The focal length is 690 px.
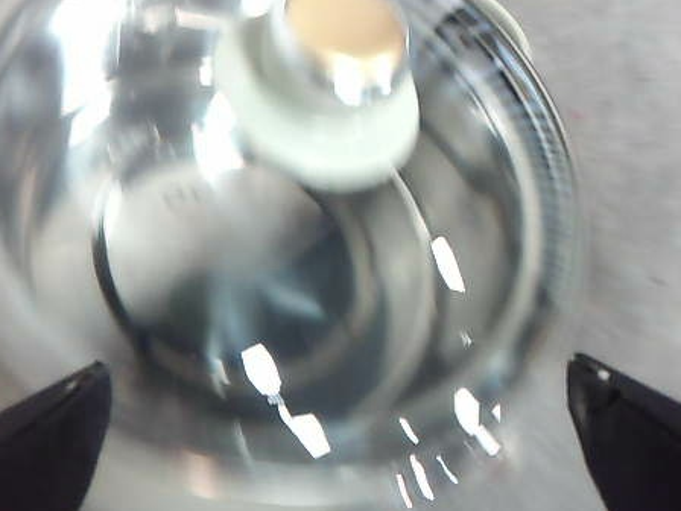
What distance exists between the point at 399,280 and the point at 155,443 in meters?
0.187

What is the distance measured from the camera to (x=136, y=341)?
1.030 feet

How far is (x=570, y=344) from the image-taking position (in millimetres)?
427

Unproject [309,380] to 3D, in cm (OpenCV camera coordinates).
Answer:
(-1.5, 6.0, 33.4)

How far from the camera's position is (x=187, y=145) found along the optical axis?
351 millimetres

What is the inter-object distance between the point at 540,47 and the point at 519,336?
0.355 meters

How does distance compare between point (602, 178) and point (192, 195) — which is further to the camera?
point (602, 178)

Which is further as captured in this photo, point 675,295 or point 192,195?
point 675,295

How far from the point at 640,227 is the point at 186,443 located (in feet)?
1.293

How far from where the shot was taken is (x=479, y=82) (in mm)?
317

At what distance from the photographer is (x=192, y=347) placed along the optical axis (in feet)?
1.059

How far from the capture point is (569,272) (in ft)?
0.896

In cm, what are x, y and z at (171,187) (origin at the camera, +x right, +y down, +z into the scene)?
(-8.5, -3.4, 34.6)

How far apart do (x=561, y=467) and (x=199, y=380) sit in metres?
0.209

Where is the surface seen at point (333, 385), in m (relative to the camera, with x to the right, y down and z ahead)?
(-0.003, 0.063, 0.335)

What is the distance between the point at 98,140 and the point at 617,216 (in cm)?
35.2

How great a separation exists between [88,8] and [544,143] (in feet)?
0.647

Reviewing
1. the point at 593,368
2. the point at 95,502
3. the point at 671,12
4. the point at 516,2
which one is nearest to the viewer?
the point at 593,368

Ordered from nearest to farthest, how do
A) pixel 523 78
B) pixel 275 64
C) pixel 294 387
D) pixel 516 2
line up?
pixel 275 64 → pixel 523 78 → pixel 294 387 → pixel 516 2

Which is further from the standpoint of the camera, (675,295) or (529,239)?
(675,295)

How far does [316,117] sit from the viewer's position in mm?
212

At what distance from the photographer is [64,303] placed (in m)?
0.304

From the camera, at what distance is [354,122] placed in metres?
0.216
